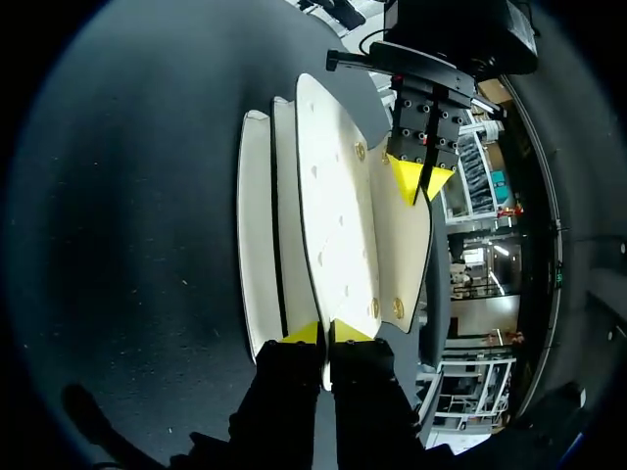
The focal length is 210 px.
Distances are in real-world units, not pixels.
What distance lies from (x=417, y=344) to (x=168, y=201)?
0.607 metres

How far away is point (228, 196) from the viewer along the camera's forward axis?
12.5cm

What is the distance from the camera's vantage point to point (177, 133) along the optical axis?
0.094 meters

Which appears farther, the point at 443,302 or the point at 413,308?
the point at 443,302

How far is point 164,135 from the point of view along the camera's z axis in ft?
0.283

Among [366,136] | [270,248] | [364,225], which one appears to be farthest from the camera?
[366,136]

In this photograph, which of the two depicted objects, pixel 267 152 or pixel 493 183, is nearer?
pixel 267 152

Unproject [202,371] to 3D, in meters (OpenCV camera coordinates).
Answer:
(-0.074, 0.078, 0.091)

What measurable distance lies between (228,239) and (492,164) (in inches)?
122.08

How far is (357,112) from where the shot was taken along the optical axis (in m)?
0.324

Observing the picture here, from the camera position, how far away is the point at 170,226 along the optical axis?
9.3cm

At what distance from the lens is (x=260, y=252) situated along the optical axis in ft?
0.453

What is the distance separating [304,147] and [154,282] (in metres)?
0.109

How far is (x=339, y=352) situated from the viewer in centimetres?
7.6

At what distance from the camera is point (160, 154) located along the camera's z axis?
0.086m

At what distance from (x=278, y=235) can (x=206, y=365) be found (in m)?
0.102

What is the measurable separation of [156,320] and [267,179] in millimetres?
124

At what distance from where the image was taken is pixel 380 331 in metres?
0.287

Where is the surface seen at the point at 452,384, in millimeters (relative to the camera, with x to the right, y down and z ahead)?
(2076, 2313, 2304)

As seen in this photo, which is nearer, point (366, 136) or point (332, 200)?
point (332, 200)

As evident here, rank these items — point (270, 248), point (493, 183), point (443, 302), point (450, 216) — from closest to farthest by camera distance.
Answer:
point (270, 248) < point (443, 302) < point (493, 183) < point (450, 216)

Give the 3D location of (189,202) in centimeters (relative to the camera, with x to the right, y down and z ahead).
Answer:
(-8.1, -2.4, 10.3)

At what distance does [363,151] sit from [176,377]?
0.768 ft
